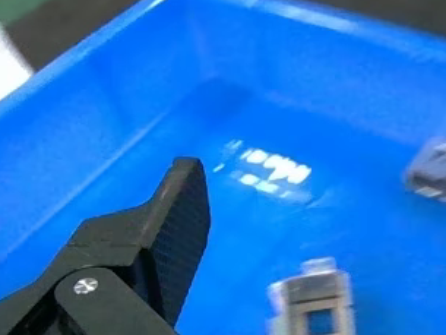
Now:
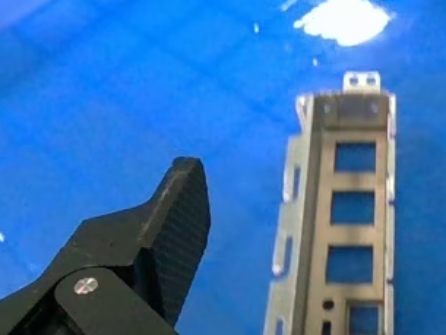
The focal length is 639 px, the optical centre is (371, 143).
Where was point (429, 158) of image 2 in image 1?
[377, 313]
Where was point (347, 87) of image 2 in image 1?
[308, 271]
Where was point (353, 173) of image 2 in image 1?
out of view
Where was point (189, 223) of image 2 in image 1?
on the gripper
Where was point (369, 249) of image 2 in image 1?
out of view
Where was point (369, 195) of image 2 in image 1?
out of view
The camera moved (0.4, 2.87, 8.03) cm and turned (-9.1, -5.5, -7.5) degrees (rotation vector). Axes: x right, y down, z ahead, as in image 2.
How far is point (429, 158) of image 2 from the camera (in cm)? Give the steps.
Match in image 1: (377, 313)
Lens distortion: small
Corrected for the turn = (377, 313) rotated by (9.1, 5.5, 7.5) degrees = (422, 212)
Shift in y = 212 − 158 = 54 px
Pixels from centre = 212 − 143 = 69 px
Depth = (focal length × move down − pixels from centre × move ahead) ÷ shift = (639 × 2.87 − 69 × 8.03) ÷ 54 = (1833.93 − 554.07) ÷ 54 = 1279.86 ÷ 54 = 23.7 cm
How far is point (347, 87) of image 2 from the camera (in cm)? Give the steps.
Match in image 1: (308, 271)
Lens distortion: small
Corrected for the turn = (308, 271) rotated by (9.1, 5.5, 7.5) degrees = (361, 163)
Shift in y = 163 − 87 = 76 px
Pixels from centre = 163 − 143 = 20 px
Depth = (focal length × move down − pixels from centre × move ahead) ÷ shift = (639 × 2.87 − 20 × 8.03) ÷ 76 = (1833.93 − 160.6) ÷ 76 = 1673.33 ÷ 76 = 22.0 cm
